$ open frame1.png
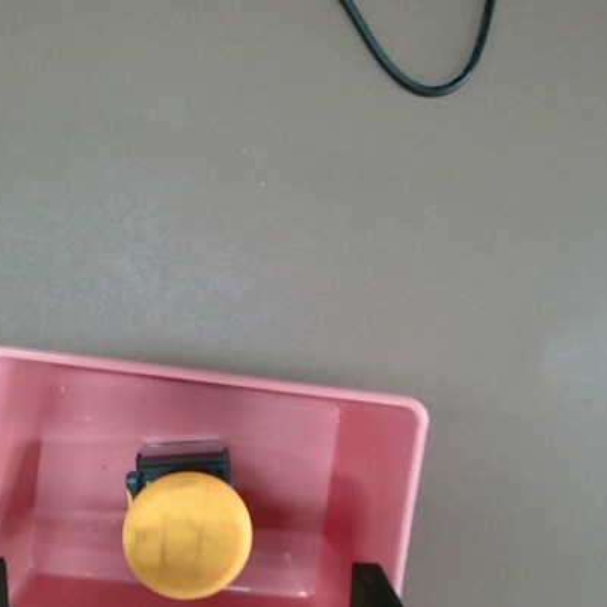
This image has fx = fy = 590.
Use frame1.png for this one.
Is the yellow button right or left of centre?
left
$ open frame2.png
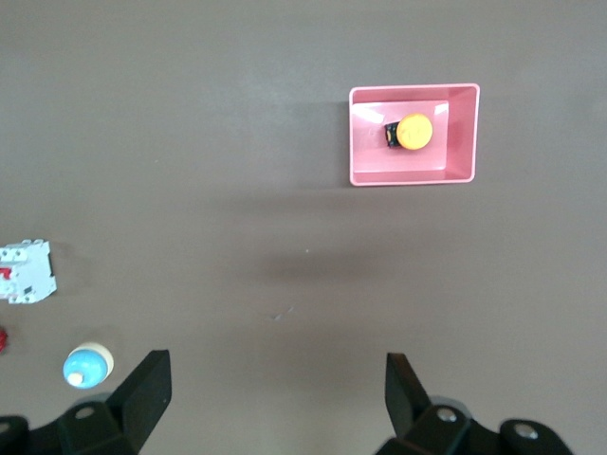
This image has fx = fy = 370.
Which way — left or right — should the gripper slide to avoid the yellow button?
left
